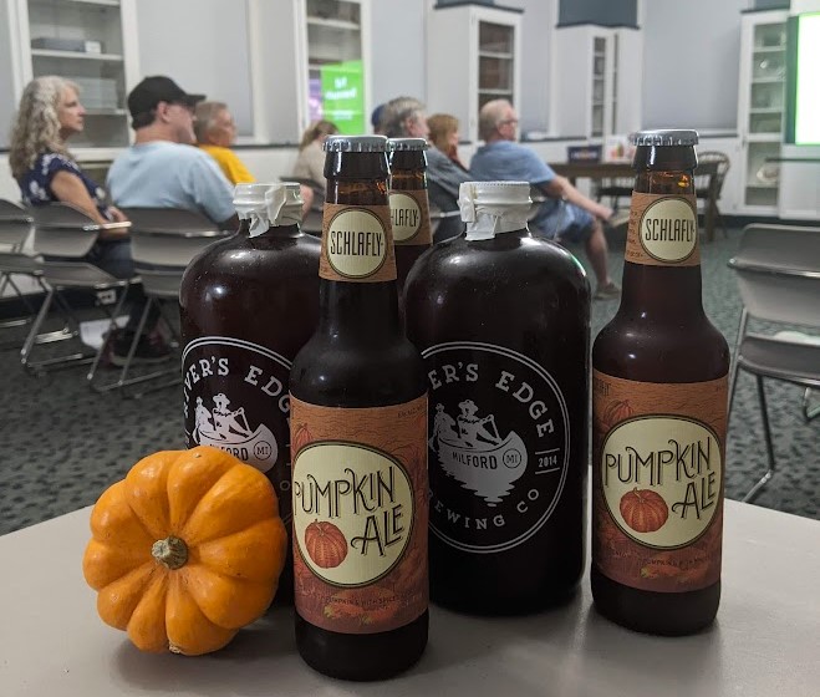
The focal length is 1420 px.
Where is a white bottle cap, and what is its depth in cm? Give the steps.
Location: (494, 207)
Opposite edges: (462, 212), (531, 202)
Size in pixels = sqrt((531 - 462)^2 + (212 - 202)^2) = 70 px
Actual size: about 3.7 cm
Distance = focal length * actual size / size in pixels = 1420 * 3.7 / 70 = 75.1 cm
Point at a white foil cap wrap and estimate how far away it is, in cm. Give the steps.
Location: (269, 205)
Opposite edges: (234, 205), (301, 204)
Size in pixels = sqrt((301 - 234)^2 + (205 - 204)^2) = 67 px
Actual size: about 3.7 cm
Distance = focal length * actual size / size in pixels = 1420 * 3.7 / 67 = 78.4 cm
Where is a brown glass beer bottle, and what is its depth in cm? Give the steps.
Location: (357, 442)
Opposite edges: (357, 140), (361, 677)
Size in pixels = sqrt((361 - 357)^2 + (677 - 140)^2) = 537 px
Actual size: about 26.6 cm
Distance = focal length * actual size / size in pixels = 1420 * 26.6 / 537 = 70.3 cm
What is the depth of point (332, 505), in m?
0.695
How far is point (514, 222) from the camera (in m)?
0.750
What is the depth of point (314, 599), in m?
0.712
